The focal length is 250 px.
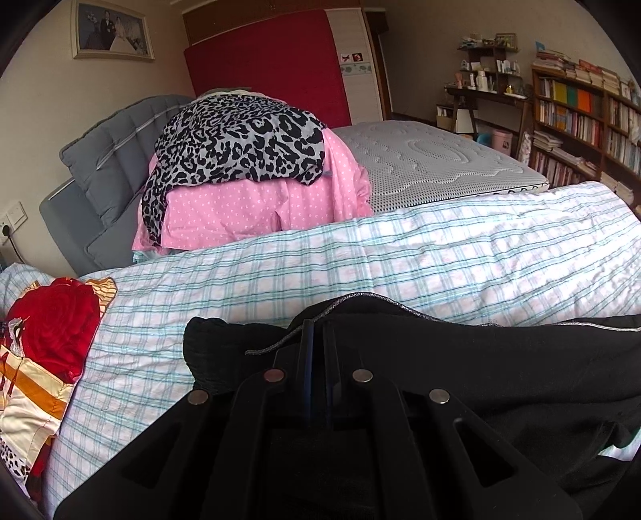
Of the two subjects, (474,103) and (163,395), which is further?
(474,103)

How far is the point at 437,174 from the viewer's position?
3.085ft

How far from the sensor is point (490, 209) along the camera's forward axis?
1.041ft

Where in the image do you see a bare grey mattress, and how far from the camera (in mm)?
(433,160), 1070 mm

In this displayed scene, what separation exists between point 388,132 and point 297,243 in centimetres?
171.3

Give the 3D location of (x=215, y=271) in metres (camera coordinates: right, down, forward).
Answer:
(-0.143, 0.011, 0.324)

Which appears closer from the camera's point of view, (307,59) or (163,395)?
(163,395)

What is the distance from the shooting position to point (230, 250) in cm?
35.4

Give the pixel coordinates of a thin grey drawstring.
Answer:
(280,342)

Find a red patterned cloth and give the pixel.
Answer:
(43,339)

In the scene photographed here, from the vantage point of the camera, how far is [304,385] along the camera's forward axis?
0.249 feet

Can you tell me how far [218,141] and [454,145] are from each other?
1.34 metres

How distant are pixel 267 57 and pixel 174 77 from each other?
110.4 cm

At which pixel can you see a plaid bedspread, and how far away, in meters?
(400, 256), 0.296 meters

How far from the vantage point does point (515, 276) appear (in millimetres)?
242

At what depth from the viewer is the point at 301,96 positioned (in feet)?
8.00

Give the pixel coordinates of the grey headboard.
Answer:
(108, 160)

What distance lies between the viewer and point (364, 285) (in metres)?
0.28

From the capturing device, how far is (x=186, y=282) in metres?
0.32

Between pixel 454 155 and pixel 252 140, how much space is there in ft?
3.56

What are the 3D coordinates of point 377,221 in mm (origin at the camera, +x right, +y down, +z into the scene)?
(85, -61, 338)

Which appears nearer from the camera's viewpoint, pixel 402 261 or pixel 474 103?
pixel 402 261
